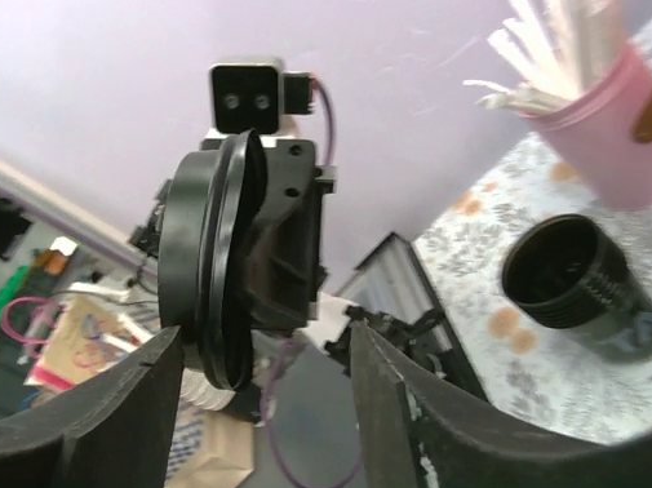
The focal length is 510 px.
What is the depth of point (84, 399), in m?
0.09
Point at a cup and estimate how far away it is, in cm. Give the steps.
Position in the image: (564, 273)
Edge pixels: (525, 233), (647, 355)
Size in pixels = √((647 − 525)² + (355 − 233)²) = 173 px
Real size ≈ 14.3 cm
Distance from the camera = focal length × real size ÷ size in pixels = 510 × 14.3 ÷ 173 = 42.2 cm
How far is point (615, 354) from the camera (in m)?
0.43
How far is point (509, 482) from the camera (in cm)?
5.1
